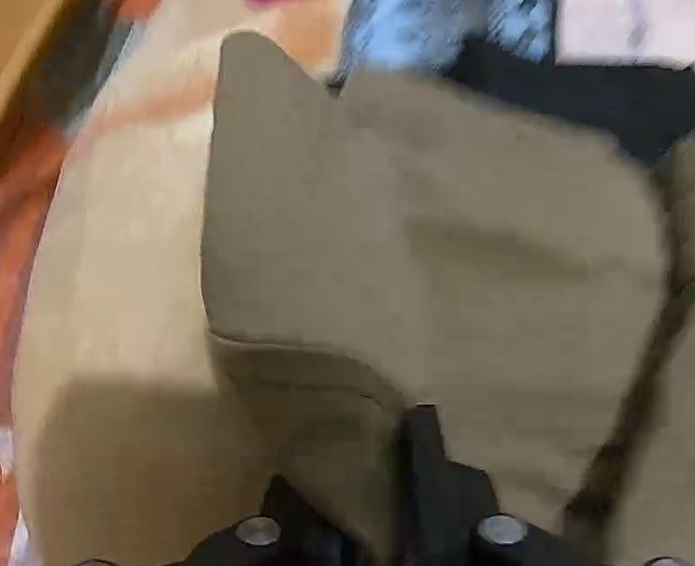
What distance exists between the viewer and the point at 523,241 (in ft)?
0.414

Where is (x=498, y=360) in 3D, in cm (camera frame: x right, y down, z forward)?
(3.4, 1.8, 12.0)

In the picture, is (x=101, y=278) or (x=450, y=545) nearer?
(x=450, y=545)

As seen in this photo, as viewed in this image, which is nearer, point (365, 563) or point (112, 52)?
point (365, 563)

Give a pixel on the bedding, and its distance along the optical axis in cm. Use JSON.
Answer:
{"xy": [126, 250], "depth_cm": 14.5}

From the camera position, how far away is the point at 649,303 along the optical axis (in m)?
0.125

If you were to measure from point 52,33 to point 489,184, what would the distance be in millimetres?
230

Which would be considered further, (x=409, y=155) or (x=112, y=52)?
(x=112, y=52)

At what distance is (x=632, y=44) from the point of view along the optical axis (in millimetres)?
216

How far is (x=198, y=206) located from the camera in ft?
0.503

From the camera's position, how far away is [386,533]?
87 millimetres

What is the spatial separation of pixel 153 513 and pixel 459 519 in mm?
71

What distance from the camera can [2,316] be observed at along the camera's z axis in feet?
0.622

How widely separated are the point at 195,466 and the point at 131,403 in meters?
0.022

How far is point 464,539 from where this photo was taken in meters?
0.076

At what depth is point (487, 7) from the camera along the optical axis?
18.3cm

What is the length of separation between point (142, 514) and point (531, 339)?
0.325 ft

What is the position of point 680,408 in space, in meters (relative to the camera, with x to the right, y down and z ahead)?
(0.075, 0.028, 0.105)
